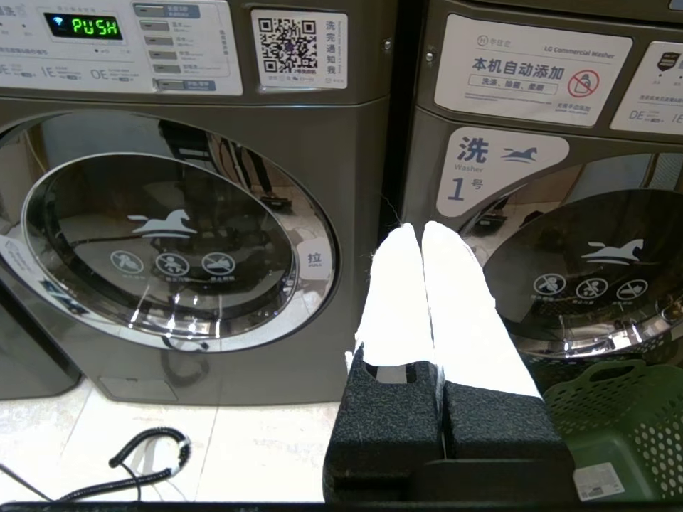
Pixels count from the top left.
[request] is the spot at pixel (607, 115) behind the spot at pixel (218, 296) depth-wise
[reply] no
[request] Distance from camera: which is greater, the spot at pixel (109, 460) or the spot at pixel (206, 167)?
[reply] Probably the spot at pixel (109, 460).
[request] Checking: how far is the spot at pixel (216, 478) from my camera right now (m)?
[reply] It's about 1.094 metres away.
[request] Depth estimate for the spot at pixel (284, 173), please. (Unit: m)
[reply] 0.646 metres from the camera.
